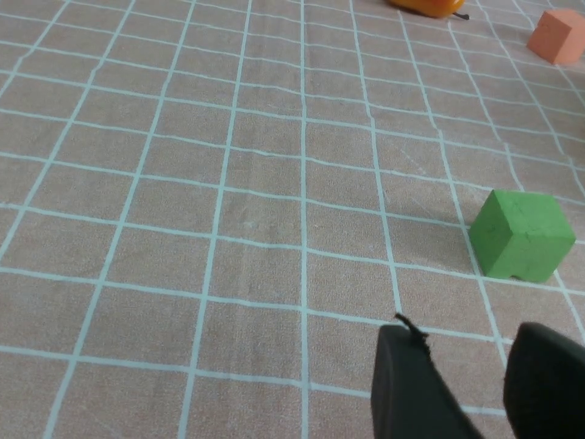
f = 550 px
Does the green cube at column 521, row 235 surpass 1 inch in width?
Yes
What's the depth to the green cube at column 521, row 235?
Approximately 11.5 inches
